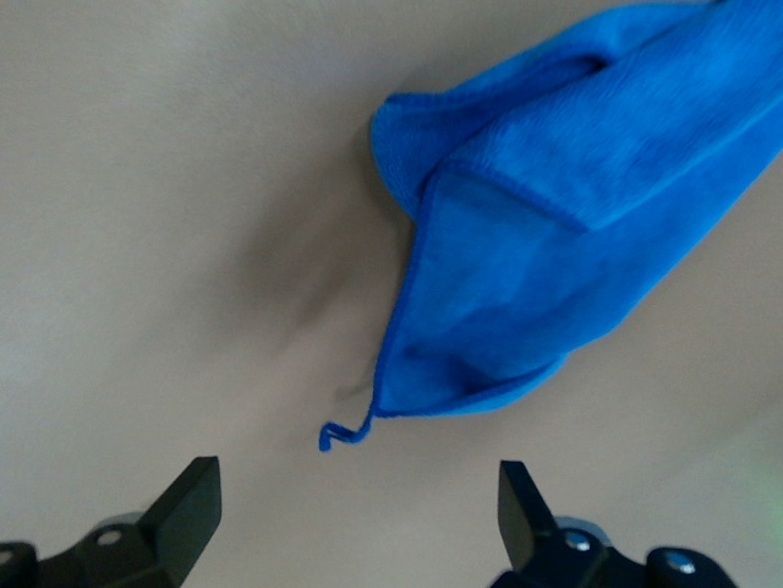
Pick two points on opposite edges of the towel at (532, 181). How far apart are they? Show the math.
Actual span: about 13.5 cm
Opposite edges: (489, 70), (594, 338)
Apparent span = sqrt((594 - 489)^2 + (338 - 70)^2) = 288 px
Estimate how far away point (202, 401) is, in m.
0.255
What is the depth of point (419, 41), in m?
0.189
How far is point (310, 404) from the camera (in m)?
0.265
